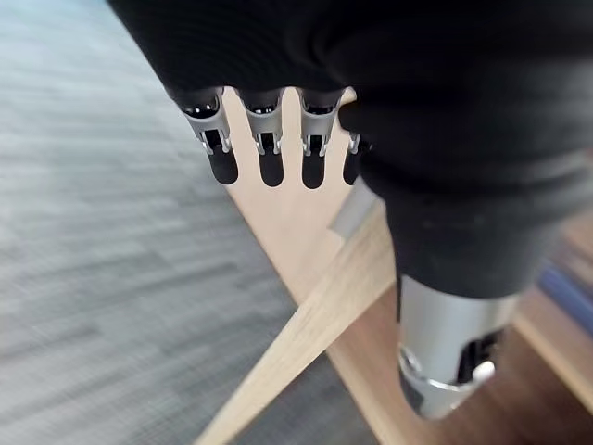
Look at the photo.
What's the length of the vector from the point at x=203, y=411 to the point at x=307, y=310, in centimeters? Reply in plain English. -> My estimate is 56.9 cm.
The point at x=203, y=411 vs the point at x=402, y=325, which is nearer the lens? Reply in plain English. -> The closer one is the point at x=402, y=325.
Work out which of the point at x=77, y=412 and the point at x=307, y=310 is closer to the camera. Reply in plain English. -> The nearer one is the point at x=307, y=310.
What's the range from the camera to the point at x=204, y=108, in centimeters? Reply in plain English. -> It's about 12.5 cm away.
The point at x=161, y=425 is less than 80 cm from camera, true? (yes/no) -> yes
